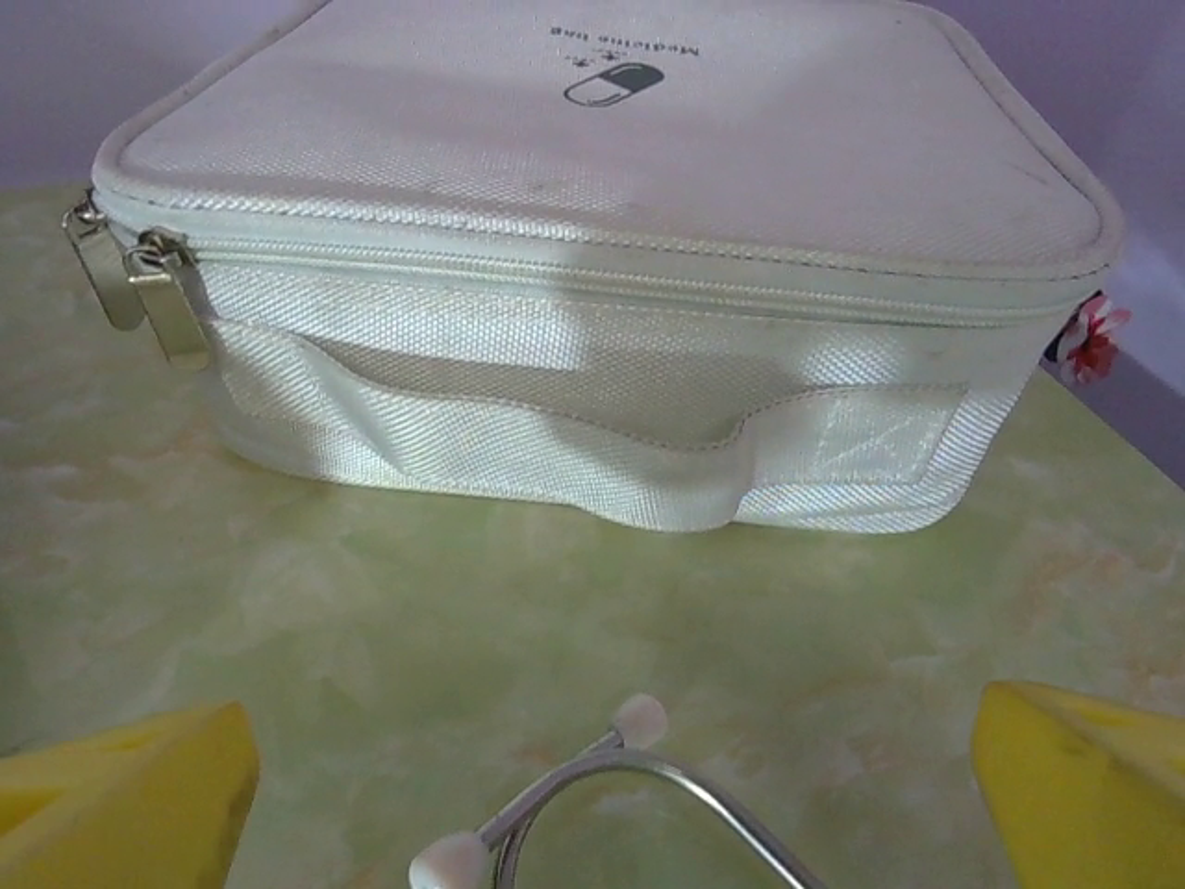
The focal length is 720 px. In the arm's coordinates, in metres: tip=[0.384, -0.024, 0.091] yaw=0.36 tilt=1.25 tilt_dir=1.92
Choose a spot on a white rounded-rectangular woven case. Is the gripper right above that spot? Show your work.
White rounded-rectangular woven case: at (611, 278)
Spot straight below the gripper: below the picture
Error right in the picture ≈ 0.002 m
Error up in the picture ≈ 0.096 m
Picture right, in the arm's axes = (cos(yaw), sin(yaw)) = (cos(0.36), sin(0.36)) = (0.936, 0.352)
Picture up, in the arm's axes = (-sin(yaw), cos(yaw)) = (-0.352, 0.936)
Move = error right × picture right + error up × picture up = 0.002 × (0.936, 0.352) + 0.096 × (-0.352, 0.936) = (-0.032, 0.091) m
New position = tip + move = (0.384, -0.024) + (-0.032, 0.091) = (0.352, 0.067) m
Length of the move = √((-0.032)² + 0.091²) = 0.096 m
Lined up (within 0.02 m)? 0.096 ≥ 0.02, so no
